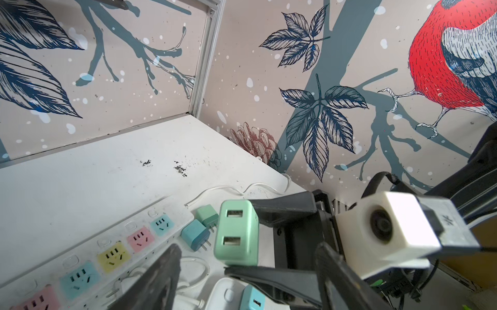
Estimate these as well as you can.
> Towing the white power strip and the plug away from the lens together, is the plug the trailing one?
yes
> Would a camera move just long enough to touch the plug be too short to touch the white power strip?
yes
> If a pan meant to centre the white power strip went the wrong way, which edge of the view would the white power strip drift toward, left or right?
left
